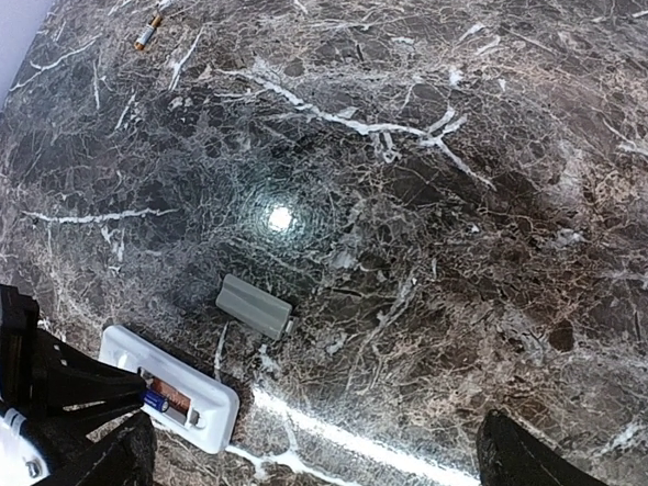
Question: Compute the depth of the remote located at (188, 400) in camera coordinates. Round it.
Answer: ~0.22 m.

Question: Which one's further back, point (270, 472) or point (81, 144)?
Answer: Point (81, 144).

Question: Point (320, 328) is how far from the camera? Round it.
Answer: ~0.22 m.

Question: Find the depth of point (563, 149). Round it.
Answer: ~0.19 m.

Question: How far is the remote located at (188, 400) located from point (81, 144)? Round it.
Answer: ~0.29 m.

